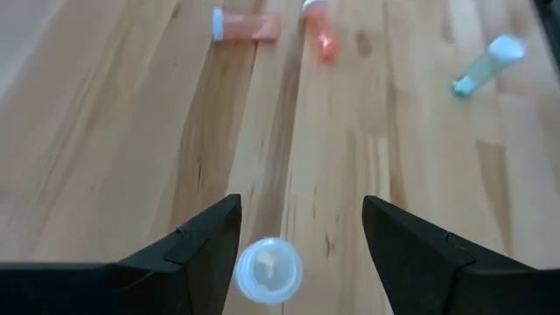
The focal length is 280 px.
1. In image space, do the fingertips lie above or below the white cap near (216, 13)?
below
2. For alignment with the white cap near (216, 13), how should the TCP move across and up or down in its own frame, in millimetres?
left by 69 mm; up by 92 mm
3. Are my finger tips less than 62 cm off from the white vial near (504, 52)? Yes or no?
yes
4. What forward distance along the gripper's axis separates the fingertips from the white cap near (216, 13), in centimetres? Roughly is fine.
18 cm
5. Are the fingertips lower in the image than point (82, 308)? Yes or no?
no
